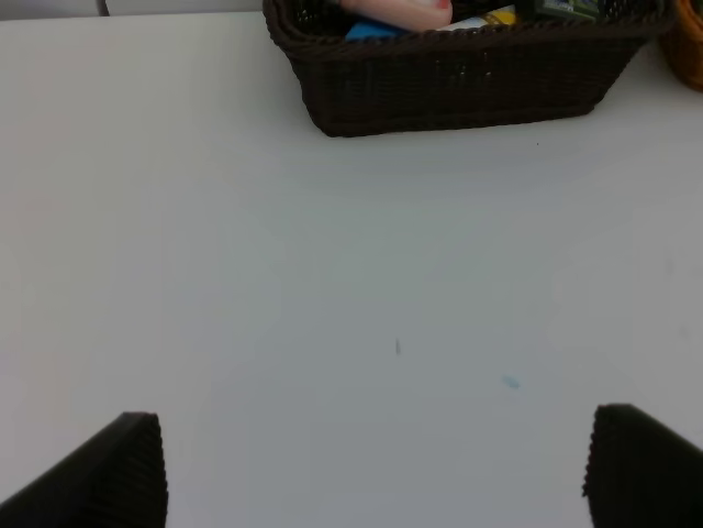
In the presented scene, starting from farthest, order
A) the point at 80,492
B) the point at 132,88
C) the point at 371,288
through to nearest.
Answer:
the point at 132,88 > the point at 371,288 > the point at 80,492

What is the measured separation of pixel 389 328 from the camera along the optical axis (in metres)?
0.432

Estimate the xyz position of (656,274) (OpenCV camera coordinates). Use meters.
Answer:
(0.207, 0.004, 0.464)

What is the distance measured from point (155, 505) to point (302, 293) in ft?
1.078

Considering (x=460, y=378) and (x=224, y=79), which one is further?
(x=224, y=79)

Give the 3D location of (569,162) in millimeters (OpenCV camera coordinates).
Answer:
(166, -83, 525)

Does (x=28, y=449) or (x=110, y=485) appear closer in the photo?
(x=110, y=485)

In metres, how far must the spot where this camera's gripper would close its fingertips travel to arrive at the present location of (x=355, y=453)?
0.269

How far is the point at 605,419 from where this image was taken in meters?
0.115

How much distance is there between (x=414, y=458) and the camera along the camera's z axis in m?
0.381

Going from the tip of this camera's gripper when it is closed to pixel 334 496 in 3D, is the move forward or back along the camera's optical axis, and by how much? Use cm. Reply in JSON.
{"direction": "forward", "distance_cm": 24.3}

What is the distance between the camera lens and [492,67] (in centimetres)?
48.5

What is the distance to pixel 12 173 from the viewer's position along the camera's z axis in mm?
496

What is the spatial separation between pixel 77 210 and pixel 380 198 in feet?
0.715

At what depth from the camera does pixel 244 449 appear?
382mm

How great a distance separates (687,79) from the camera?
576 mm

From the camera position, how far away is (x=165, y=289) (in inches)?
17.45

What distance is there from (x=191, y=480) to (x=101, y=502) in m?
0.292

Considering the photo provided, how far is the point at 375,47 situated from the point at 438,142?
4.52 inches

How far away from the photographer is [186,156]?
0.512 meters

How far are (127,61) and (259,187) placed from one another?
0.185 meters

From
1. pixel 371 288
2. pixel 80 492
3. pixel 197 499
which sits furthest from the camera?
pixel 371 288

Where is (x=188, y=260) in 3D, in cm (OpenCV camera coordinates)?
(-11.6, -0.6, 45.7)

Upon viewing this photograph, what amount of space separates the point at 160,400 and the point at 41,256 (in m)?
0.142

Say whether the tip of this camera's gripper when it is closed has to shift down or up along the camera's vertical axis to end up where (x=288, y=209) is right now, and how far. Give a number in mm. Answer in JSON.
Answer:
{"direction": "up", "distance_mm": 73}

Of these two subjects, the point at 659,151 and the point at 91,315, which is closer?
the point at 91,315

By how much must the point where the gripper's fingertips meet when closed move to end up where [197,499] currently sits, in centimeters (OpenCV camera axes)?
(-9.1, 9.6, 24.1)
